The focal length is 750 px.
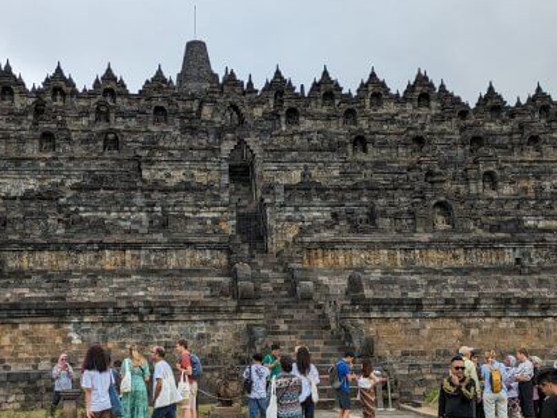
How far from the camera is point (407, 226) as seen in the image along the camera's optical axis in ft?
101

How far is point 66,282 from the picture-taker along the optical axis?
24123 millimetres

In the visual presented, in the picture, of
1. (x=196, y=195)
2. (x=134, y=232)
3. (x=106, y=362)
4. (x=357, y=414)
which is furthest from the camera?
(x=196, y=195)

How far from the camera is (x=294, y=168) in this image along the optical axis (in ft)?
135

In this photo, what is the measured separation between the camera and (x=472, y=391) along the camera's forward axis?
9.58 m

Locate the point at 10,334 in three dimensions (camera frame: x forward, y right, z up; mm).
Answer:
(21299, -7844, -3666)

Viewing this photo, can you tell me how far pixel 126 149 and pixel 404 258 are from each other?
19321 mm

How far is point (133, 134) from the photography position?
4417cm

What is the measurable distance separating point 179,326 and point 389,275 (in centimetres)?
861

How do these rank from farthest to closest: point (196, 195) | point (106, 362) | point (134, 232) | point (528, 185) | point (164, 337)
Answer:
point (528, 185)
point (196, 195)
point (134, 232)
point (164, 337)
point (106, 362)

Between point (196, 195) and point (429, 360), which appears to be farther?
point (196, 195)

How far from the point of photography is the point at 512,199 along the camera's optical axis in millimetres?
37660

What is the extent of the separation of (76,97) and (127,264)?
2793 cm

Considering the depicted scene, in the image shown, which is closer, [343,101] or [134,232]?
[134,232]

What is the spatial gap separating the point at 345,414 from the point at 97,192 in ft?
72.3

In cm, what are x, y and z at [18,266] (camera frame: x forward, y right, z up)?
(2571, -913, -203)

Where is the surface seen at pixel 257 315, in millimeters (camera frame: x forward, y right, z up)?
(22578, -657, -3227)

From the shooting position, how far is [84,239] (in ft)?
86.2

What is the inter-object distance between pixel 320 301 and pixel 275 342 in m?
3.44

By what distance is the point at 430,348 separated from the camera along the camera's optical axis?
2359 centimetres

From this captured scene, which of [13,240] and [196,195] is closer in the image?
[13,240]

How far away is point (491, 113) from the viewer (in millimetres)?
53513

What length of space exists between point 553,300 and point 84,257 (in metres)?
15.8
